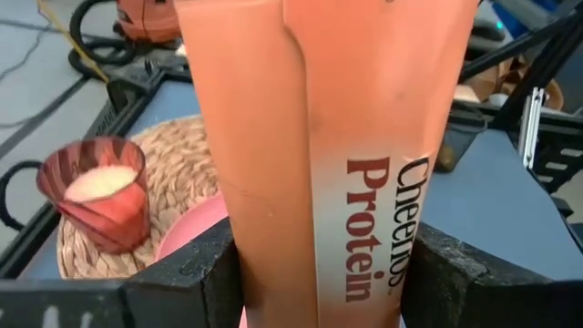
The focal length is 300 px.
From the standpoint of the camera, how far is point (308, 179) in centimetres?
6.1

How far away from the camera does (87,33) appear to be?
2.422 metres

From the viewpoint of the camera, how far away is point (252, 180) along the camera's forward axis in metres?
0.063

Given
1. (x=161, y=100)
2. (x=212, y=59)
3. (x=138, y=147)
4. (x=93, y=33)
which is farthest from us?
(x=93, y=33)

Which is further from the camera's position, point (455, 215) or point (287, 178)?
point (455, 215)

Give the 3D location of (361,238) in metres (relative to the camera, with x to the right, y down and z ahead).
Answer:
(0.015, 0.016, 0.068)

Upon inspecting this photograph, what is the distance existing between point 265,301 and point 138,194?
0.258m

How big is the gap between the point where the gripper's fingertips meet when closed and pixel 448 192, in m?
0.451

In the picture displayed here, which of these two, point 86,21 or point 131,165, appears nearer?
point 131,165

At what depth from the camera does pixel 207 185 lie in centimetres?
42.2

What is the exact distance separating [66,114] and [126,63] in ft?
2.014

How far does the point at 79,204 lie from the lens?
252 mm

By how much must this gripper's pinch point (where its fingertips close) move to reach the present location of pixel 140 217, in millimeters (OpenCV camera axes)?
(-176, 36, 208)

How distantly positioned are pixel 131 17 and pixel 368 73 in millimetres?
2602

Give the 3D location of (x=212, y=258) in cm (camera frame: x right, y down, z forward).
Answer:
(-1.8, 2.0, 6.5)

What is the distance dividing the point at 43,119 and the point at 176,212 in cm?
185.1

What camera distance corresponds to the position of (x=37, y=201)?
1276mm

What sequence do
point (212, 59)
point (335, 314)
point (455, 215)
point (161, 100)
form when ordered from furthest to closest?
point (161, 100) > point (455, 215) > point (335, 314) > point (212, 59)

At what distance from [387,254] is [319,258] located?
0.055 ft

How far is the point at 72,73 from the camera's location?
2011mm

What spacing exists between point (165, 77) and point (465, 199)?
60.5cm

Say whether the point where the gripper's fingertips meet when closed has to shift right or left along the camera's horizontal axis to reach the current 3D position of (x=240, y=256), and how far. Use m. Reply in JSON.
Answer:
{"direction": "left", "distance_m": 0.024}

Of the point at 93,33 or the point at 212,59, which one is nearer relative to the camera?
the point at 212,59

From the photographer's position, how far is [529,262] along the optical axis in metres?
0.409

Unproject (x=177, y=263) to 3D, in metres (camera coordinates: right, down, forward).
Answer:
(-0.025, 0.020, 0.062)

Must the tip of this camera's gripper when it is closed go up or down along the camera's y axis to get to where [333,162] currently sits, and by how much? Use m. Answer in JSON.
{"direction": "up", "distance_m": 0.020}

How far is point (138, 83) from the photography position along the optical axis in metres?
0.540
